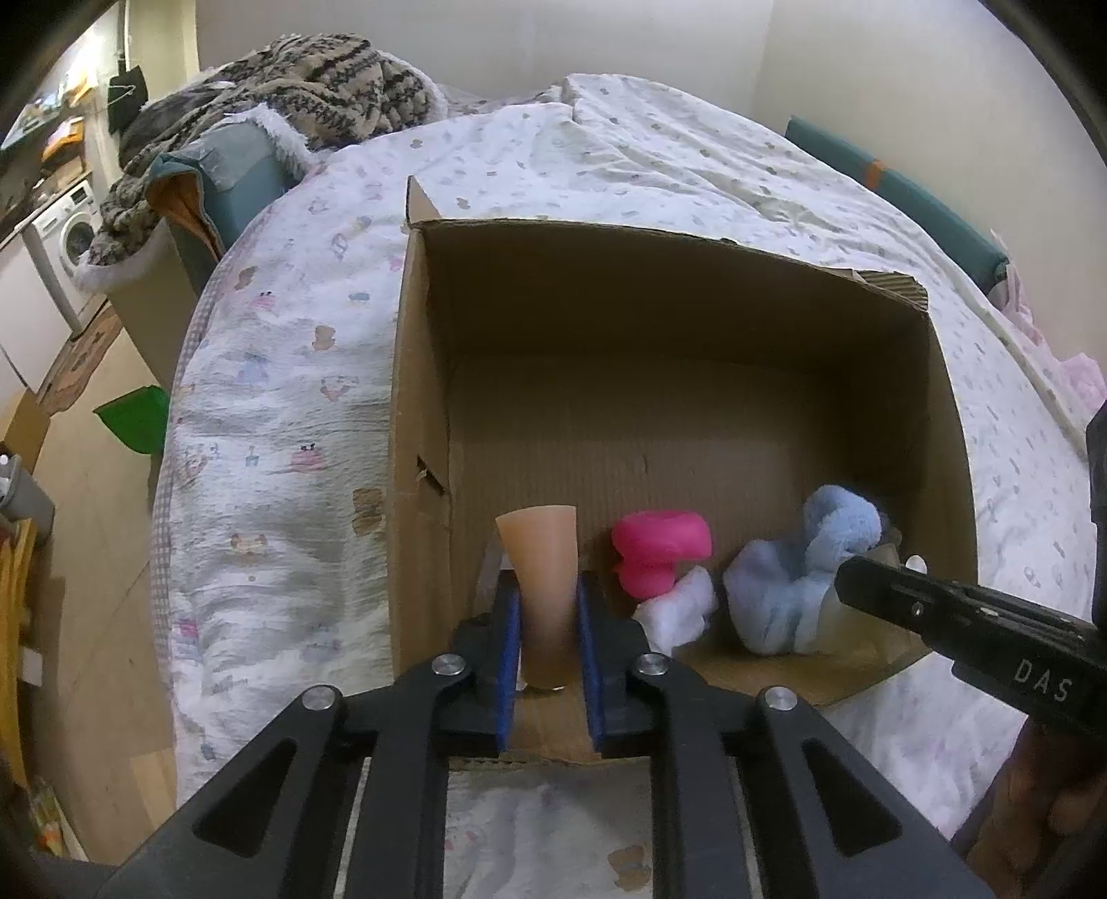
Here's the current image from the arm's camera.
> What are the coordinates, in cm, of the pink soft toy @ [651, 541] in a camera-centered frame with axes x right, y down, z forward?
(4.6, 3.2, 18.3)
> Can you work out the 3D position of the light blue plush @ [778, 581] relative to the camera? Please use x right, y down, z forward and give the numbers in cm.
(11.4, 5.5, 18.4)
